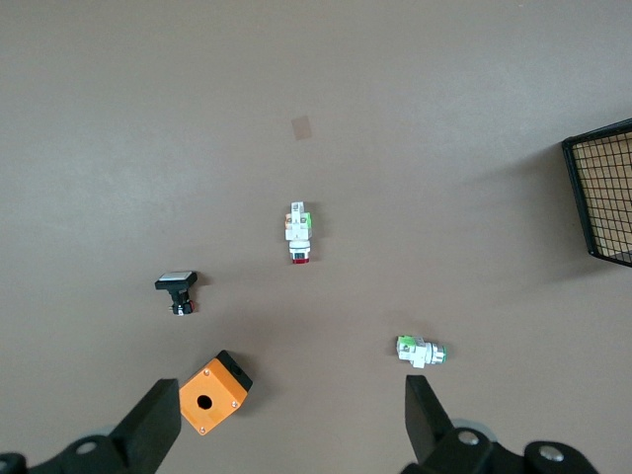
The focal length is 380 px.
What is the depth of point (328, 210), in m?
0.534
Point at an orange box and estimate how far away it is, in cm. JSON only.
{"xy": [212, 393], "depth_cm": 51.9}
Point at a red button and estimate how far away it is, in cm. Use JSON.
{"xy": [297, 234], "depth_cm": 50.4}
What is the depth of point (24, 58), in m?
0.550
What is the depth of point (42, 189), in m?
0.576
